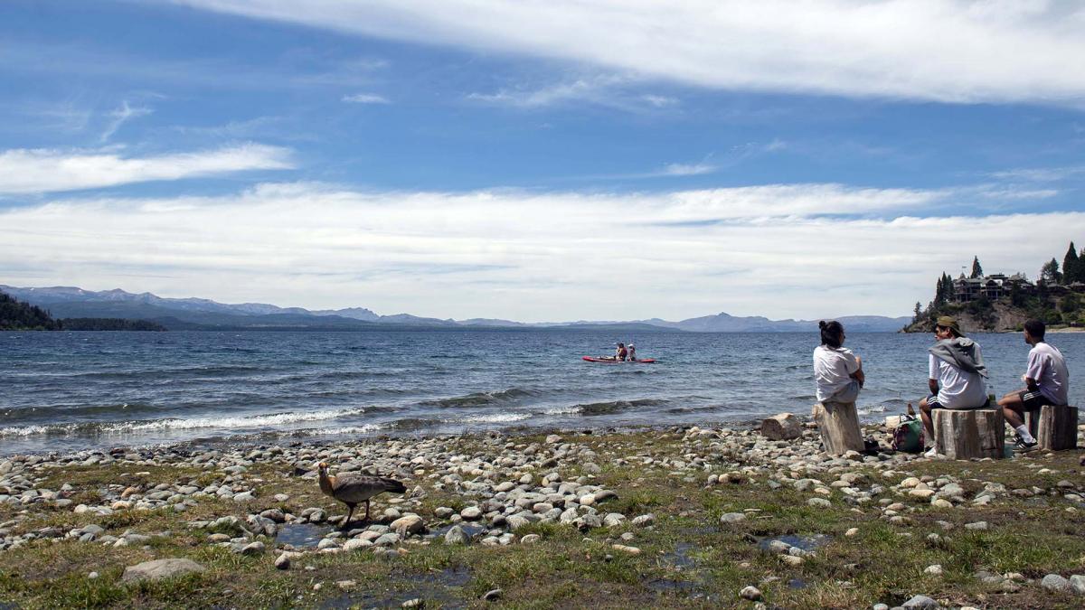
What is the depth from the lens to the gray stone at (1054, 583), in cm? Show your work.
Edges: (1040, 582), (1071, 584)
True size across the view ≈ 26.2 cm
Size in pixels = √((1071 − 1040)² + (584 − 582)²) = 31 px
Focal length ≈ 720 px
Distance = focal length × true size / size in pixels = 720 × 26.2 / 31 = 608.5 cm
